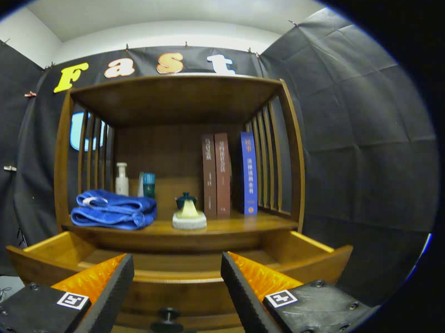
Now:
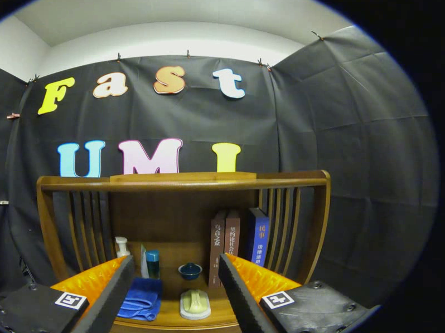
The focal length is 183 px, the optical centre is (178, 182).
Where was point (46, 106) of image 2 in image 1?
[62, 85]
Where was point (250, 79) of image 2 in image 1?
[240, 63]
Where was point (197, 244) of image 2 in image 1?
[193, 179]
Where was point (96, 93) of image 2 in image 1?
[107, 74]
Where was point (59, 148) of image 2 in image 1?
[72, 117]
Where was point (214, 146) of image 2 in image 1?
hidden
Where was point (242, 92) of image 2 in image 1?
[233, 72]
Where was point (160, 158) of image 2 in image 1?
hidden
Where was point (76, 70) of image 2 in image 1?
[88, 57]
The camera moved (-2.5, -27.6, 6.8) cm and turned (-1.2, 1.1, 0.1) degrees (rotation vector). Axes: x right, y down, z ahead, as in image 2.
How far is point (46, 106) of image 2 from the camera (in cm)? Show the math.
Match in image 1: (62, 85)
Lens distortion: too large to triangulate
Depth ≈ 89.7 cm
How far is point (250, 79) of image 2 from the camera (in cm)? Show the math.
Match in image 1: (240, 63)
Lens distortion: too large to triangulate
Depth ≈ 94.2 cm
